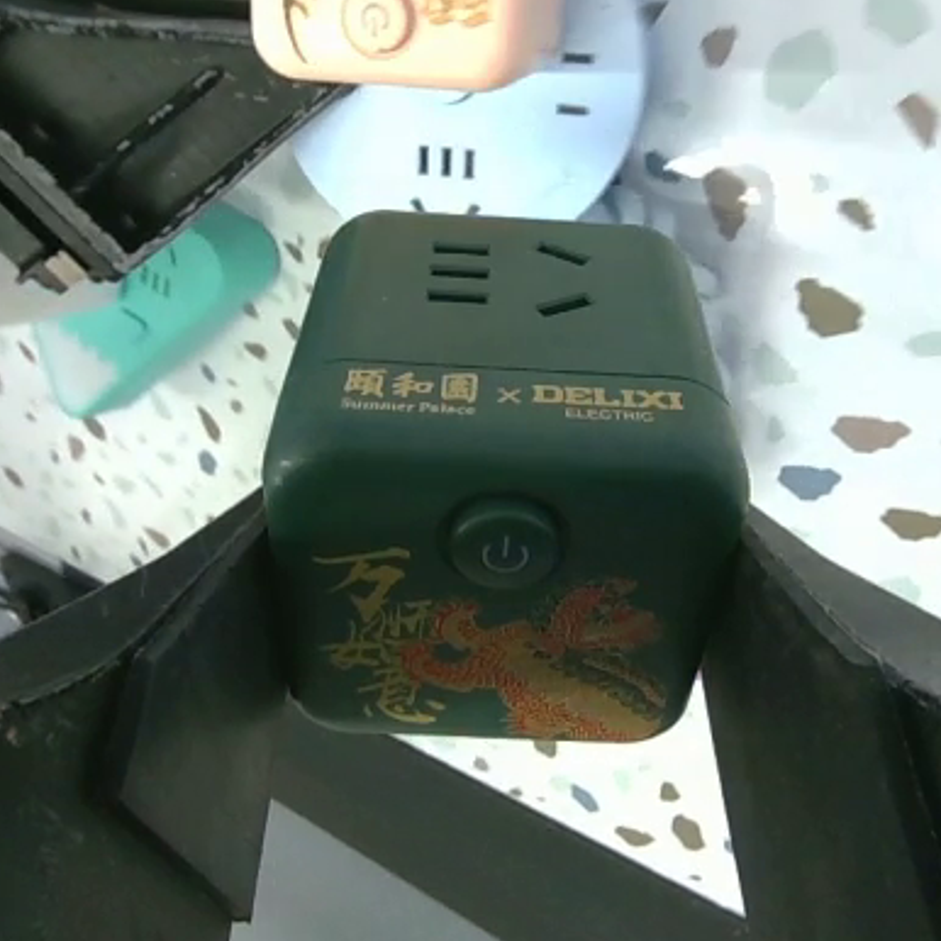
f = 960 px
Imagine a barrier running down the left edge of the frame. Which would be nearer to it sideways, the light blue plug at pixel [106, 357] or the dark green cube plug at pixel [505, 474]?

the light blue plug

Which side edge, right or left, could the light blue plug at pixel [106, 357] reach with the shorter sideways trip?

left

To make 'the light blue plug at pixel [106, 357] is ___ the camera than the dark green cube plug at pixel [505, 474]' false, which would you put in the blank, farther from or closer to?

closer to

